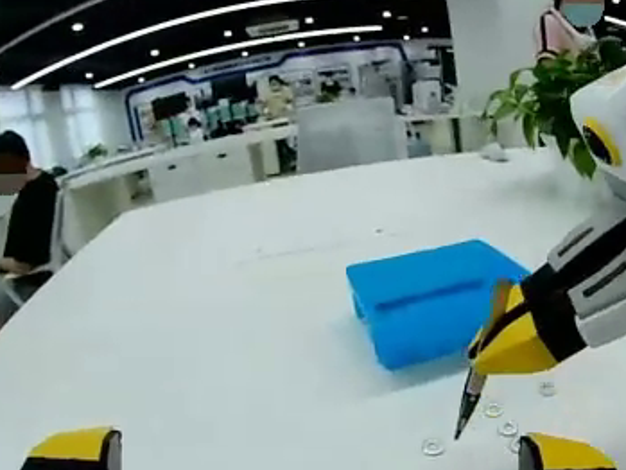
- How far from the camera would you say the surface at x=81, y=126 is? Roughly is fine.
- 5.10 meters.
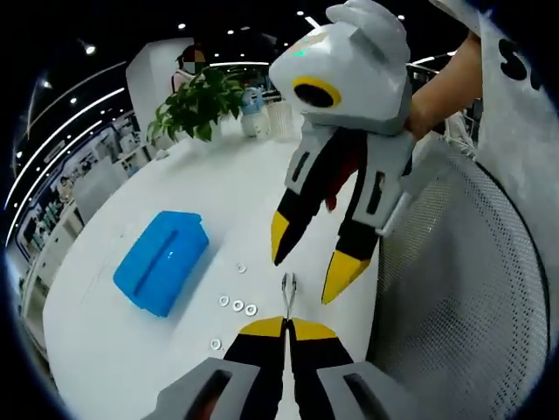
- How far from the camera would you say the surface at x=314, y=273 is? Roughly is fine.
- 0.24 meters.
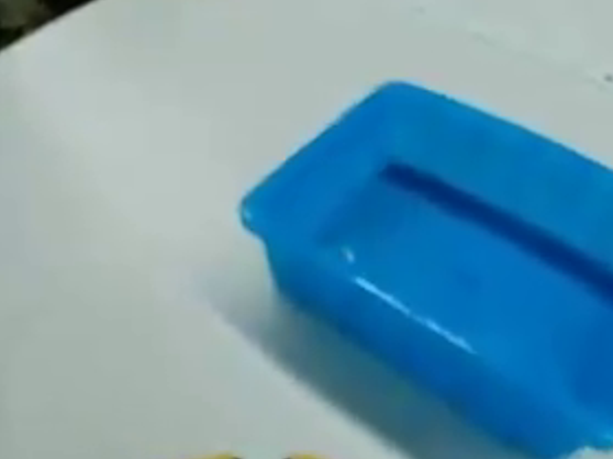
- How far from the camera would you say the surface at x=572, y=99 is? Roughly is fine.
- 0.31 meters.
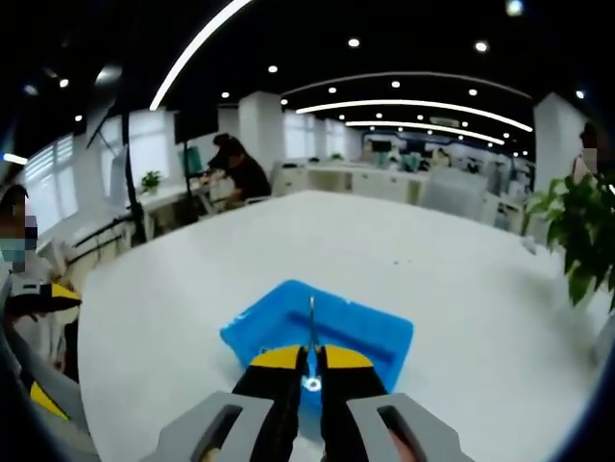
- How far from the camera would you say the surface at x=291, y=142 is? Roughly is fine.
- 4.96 meters.
